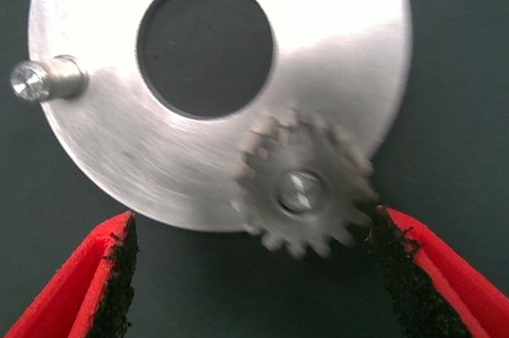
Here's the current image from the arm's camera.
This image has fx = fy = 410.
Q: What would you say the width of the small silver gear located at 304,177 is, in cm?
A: 3.4 cm, roughly.
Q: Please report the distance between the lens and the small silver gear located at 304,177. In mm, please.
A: Estimated at 117 mm.
